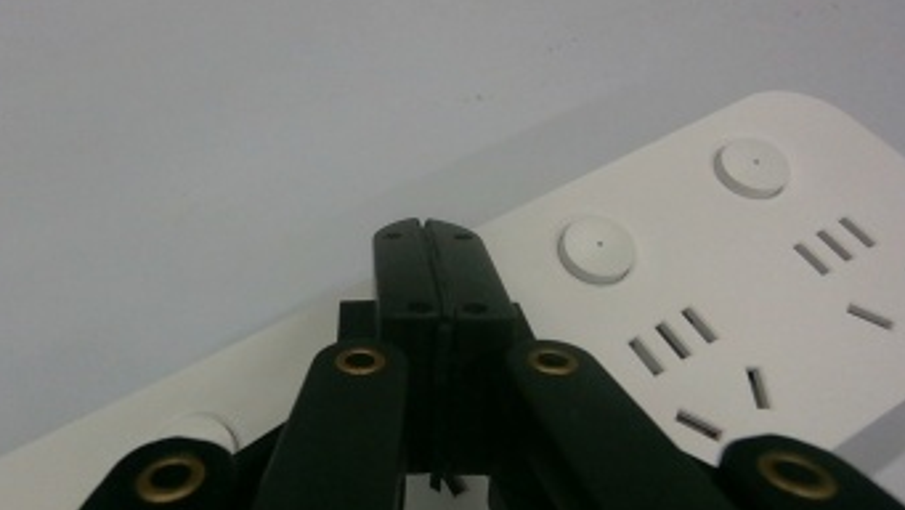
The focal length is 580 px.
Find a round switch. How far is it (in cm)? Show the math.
Position in the image: (598, 243)
Edge pixels: (558, 251), (632, 251)
Size in the image = 632 − 558 = 74 px
Actual size ≈ 1.5 cm
Depth = focal length × actual size / size in the image = 580 × 1.5 / 74 = 11.8 cm
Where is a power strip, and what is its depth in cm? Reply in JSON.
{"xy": [733, 261], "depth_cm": 11.5}
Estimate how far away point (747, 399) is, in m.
0.102
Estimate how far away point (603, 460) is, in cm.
6.0
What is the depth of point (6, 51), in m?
0.192
